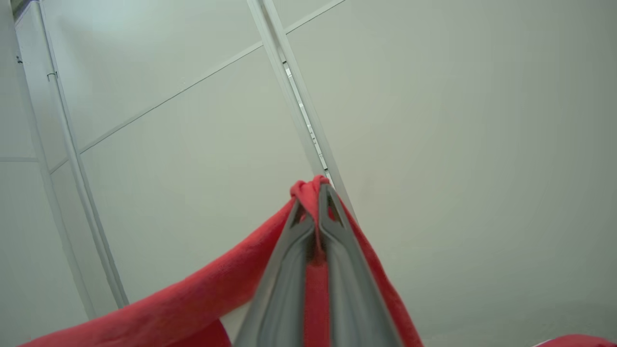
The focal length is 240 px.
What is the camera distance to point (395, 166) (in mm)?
716

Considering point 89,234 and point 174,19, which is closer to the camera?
point 174,19

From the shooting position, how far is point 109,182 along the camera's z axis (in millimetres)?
922

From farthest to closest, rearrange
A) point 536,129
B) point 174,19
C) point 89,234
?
point 89,234, point 174,19, point 536,129

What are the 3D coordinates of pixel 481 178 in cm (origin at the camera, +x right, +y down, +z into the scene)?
(48.8, 1.8, 65.7)

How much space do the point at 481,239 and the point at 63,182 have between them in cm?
157.1

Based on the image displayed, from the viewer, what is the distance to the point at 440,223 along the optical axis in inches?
27.07

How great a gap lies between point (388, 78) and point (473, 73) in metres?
0.229

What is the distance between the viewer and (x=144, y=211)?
884 millimetres

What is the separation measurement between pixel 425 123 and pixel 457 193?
0.724ft

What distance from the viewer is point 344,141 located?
2.444ft

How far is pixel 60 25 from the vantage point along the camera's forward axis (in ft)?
3.120

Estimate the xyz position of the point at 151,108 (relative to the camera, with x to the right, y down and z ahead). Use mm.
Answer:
(-561, -227, 848)

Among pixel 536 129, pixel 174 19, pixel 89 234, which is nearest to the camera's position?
pixel 536 129

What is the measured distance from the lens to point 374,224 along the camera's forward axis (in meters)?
0.739

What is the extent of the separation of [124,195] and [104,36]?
2.040 feet

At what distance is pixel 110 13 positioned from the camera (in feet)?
2.875

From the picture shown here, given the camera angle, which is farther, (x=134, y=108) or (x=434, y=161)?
(x=134, y=108)

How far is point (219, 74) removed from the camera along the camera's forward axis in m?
0.775

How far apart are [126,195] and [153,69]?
1.592ft

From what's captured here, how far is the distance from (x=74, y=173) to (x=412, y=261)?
133.4cm

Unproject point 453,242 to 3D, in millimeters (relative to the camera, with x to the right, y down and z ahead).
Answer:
(422, 204, 677)
